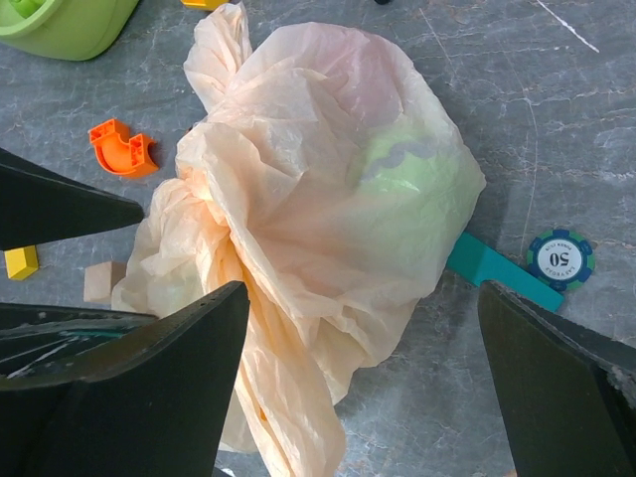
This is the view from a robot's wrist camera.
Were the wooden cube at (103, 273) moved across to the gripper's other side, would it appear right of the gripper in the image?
yes
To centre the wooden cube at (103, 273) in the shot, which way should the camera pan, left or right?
left
